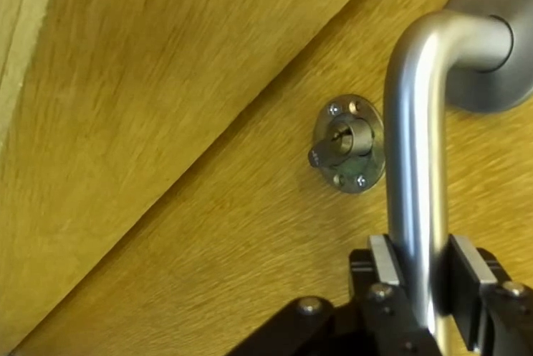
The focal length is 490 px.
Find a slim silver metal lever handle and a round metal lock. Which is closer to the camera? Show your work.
Slim silver metal lever handle: at (476, 52), depth ≈ 16.3 cm
Round metal lock: at (346, 153), depth ≈ 22.2 cm
Depths: 16.3 < 22.2
Answer: slim silver metal lever handle
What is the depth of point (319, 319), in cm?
11.6
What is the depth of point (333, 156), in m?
0.229
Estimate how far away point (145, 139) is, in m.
0.260
